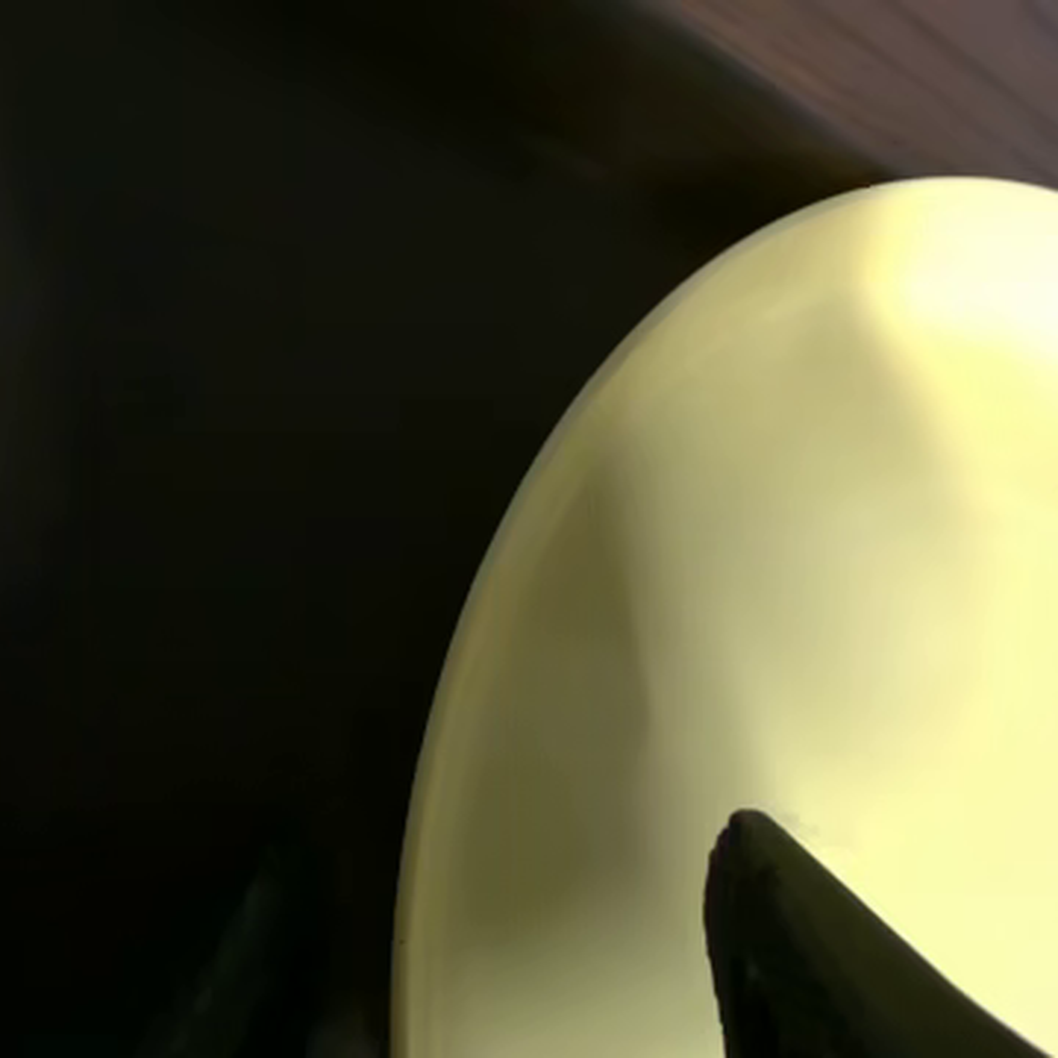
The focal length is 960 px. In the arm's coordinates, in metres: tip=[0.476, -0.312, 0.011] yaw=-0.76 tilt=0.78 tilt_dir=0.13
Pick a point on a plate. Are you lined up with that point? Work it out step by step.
Plate: pixel (953, 586)
Where the gripper would land if lowered straight down: (459, 855)
Gap right in the picture ≈ 0.078 m
Gap up in the picture ≈ 0.031 m
Picture right, in the arm's axes = (cos(yaw), sin(yaw)) = (cos(-0.76), sin(-0.76)) = (0.725, -0.689)
Picture up, in the arm's axes = (-sin(yaw), cos(yaw)) = (0.689, 0.725)
Move = gap right × picture right + gap up × picture up = 0.078 × (0.725, -0.689) + 0.031 × (0.689, 0.725) = (0.078, -0.031) m
Target = tip + move = (0.476, -0.312) + (0.078, -0.031) = (0.554, -0.343) m
Distance to move = √(0.078² + (-0.031)²) = 0.084 m
Lined up (within 0.02 m)? 0.084 ≥ 0.02, so no
